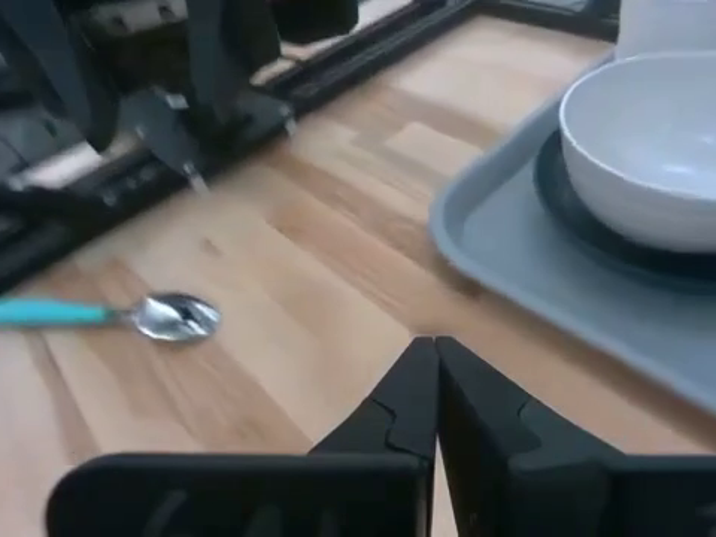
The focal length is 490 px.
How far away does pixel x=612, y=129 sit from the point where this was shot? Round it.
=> ~31 cm
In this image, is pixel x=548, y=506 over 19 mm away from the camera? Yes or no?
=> Yes
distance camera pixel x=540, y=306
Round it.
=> ~27 cm
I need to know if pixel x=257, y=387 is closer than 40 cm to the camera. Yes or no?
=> Yes
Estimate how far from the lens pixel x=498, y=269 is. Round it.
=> ~31 cm
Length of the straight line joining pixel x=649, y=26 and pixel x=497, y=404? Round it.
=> ~41 cm
